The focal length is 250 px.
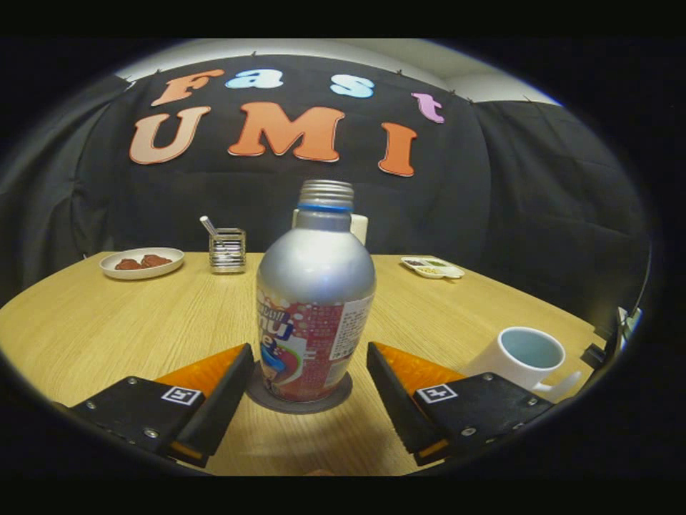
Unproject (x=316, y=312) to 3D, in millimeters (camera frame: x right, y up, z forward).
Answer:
(-10, -29, 98)

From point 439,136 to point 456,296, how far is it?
34.15 inches

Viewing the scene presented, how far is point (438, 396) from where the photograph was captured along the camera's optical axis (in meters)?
0.07

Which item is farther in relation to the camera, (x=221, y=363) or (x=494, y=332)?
(x=494, y=332)

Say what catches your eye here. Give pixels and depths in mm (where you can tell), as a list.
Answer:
- small tray (431, 267): 612 mm
- wooden table (126, 321): 170 mm
- round grey coaster (299, 403): 125 mm
- bottle (314, 300): 96 mm
- white container (359, 228): 410 mm
- small wire holder (227, 251)

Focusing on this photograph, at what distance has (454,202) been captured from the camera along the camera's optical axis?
0.91 metres

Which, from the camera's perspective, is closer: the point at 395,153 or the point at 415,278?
the point at 415,278

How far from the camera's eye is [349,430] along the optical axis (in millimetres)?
105

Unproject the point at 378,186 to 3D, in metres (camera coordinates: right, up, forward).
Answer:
(0.126, 0.304, 0.765)

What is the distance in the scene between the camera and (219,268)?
376 millimetres

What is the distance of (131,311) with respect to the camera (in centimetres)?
19.3

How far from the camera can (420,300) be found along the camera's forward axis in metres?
0.39

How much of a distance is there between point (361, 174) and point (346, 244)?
70.9 centimetres

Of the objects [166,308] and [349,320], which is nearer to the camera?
[349,320]

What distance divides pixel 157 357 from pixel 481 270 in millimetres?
1249

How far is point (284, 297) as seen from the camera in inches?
3.81

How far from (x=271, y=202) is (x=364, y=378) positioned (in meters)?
0.62

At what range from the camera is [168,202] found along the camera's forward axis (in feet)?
1.79
